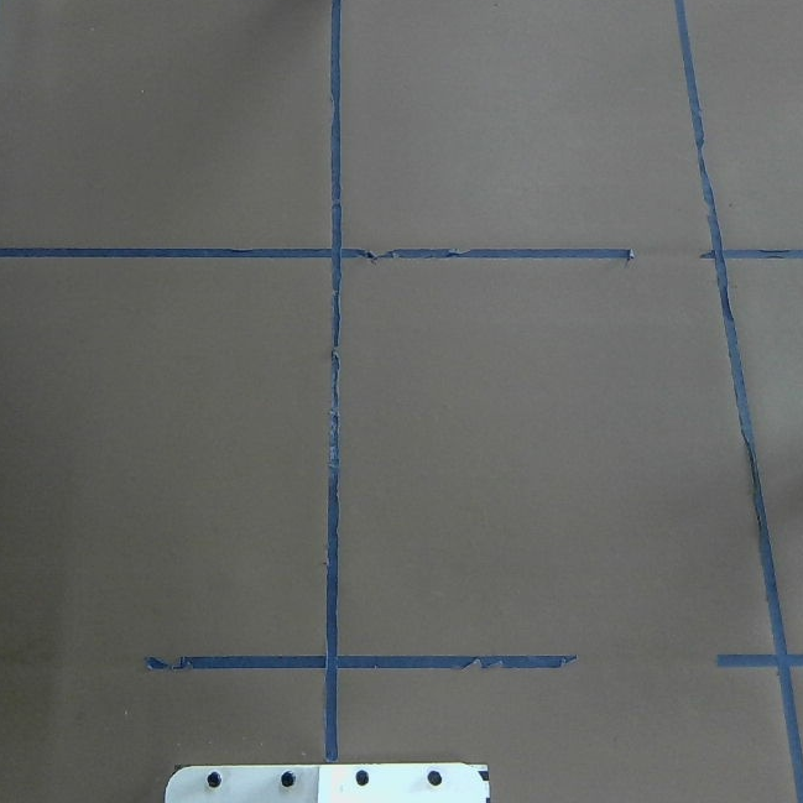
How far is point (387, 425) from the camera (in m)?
0.83
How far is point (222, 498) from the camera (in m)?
0.81
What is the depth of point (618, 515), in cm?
80.4
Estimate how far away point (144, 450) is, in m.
0.82
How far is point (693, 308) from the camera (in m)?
0.88
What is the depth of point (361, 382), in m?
0.85
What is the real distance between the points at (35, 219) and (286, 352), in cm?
30.9
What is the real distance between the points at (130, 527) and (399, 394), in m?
0.28
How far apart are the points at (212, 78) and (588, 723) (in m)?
0.77
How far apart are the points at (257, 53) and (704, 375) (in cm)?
60.3
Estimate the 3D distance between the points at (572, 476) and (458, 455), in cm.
11.0
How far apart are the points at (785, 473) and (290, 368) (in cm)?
48.6
